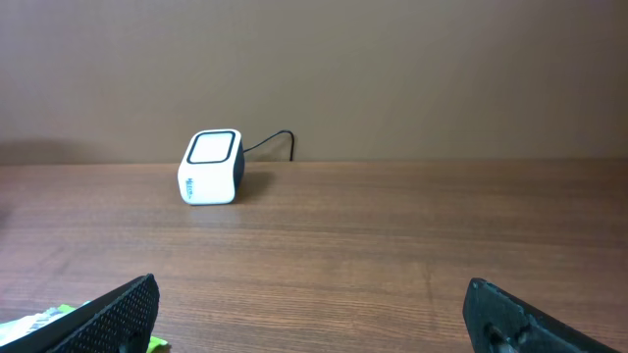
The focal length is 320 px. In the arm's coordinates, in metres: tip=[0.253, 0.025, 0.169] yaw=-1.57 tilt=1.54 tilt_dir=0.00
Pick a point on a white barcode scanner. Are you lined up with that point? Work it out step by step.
White barcode scanner: at (212, 163)
Going straight down, the gripper lands: below the picture
Gap right in the picture ≈ -0.165 m
Gap up in the picture ≈ 0.382 m
Picture right, in the arm's axes = (cos(yaw), sin(yaw)) = (cos(-1.57), sin(-1.57)) = (0.001, -1.000)
Picture up, in the arm's axes = (-sin(yaw), cos(yaw)) = (1.000, 0.001)
Move = gap right × picture right + gap up × picture up = -0.165 × (0.001, -1.000) + 0.382 × (1.000, 0.001) = (0.382, 0.165) m
Target = tip + move = (0.253, 0.025) + (0.382, 0.165) = (0.635, 0.190) m
Length of the move = √(0.382² + 0.165²) = 0.416 m
Lined up (within 0.02 m)? 0.416 ≥ 0.02, so no
